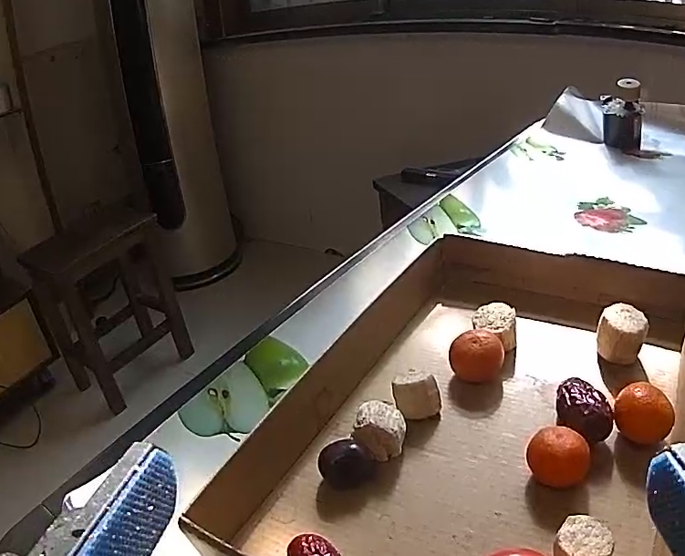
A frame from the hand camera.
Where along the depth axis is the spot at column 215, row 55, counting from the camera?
2.01 m
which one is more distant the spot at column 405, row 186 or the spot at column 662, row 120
the spot at column 405, row 186
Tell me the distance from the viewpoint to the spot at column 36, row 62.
1.60 m
